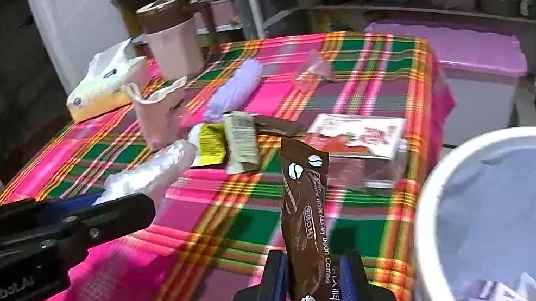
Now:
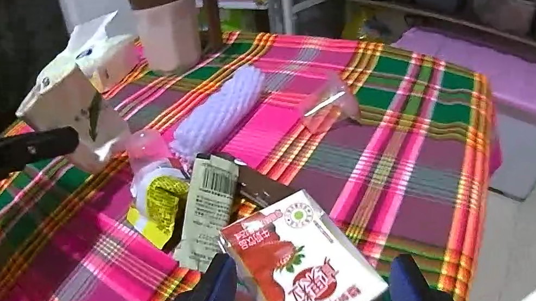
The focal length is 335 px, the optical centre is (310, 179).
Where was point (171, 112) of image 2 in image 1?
[196, 101]
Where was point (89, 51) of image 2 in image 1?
[114, 71]
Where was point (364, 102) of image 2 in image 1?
[336, 69]
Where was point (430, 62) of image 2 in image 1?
[381, 37]
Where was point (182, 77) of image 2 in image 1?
[195, 80]
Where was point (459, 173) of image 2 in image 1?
[406, 95]
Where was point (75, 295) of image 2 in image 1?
hidden
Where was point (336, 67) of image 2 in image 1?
[312, 53]
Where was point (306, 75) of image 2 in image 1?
[290, 61]
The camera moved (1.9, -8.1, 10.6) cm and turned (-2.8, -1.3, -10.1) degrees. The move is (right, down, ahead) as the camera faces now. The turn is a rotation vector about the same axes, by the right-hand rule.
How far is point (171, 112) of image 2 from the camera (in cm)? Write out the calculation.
In image 1: (196, 101)
Lens distortion: too large to triangulate
Estimated depth ≈ 31.5 cm
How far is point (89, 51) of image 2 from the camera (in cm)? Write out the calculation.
In image 1: (114, 71)
Lens distortion: too large to triangulate
Estimated depth ≈ 34.1 cm
